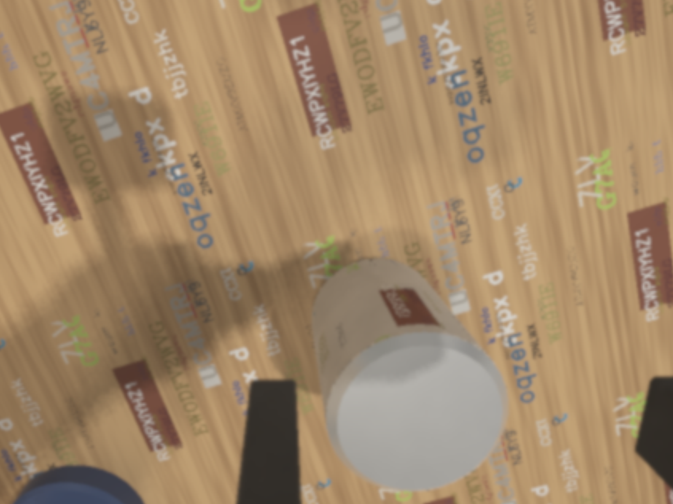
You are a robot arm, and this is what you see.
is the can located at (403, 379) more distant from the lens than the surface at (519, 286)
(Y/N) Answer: N
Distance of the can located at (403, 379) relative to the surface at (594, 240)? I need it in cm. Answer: Roughly 17.4 centimetres in a straight line.
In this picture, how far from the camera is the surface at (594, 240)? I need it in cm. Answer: Looks like 32.2 centimetres.
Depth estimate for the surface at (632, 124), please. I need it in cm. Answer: It's about 30.6 centimetres away.
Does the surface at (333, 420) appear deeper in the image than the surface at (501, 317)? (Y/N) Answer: N
